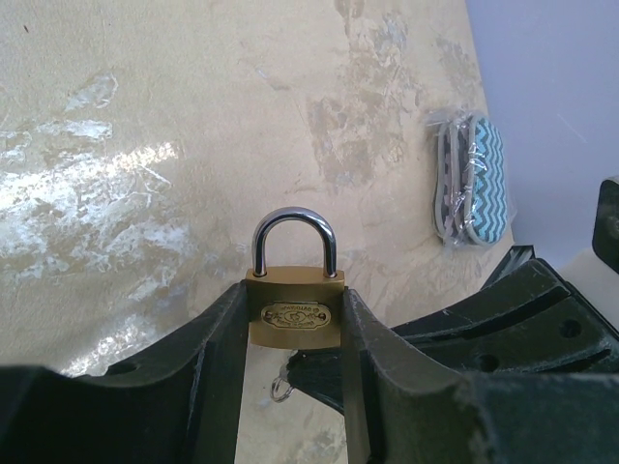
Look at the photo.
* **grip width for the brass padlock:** 3.7 cm
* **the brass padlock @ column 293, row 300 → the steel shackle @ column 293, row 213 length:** 3.3 cm
